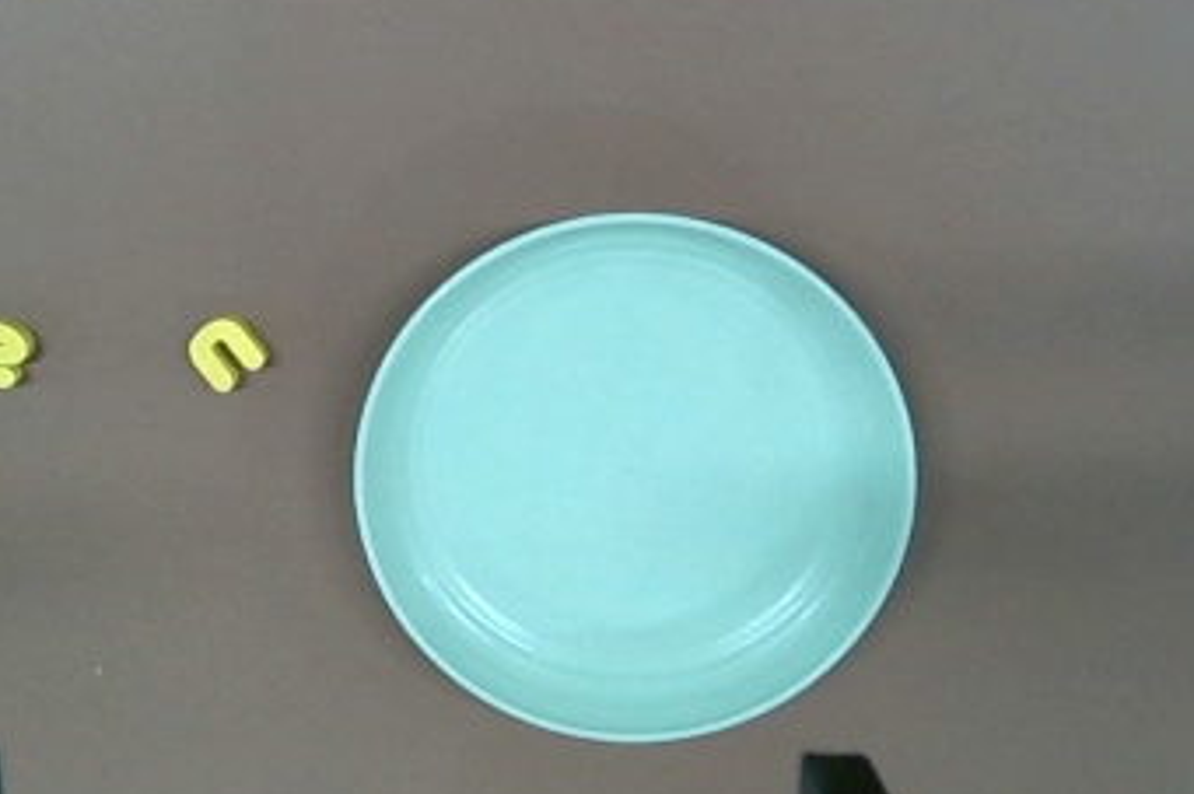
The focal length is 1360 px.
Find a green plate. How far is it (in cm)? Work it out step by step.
Location: (635, 477)
Edge pixels: (355, 479), (915, 479)
Size in the image = 915 - 355 = 560 px
Real size ≈ 19.8 cm
Distance = focal length × real size / size in the image = 1360 × 19.8 / 560 = 48.1 cm
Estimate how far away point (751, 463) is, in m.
0.494
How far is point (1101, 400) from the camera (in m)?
0.488
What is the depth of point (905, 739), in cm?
52.0
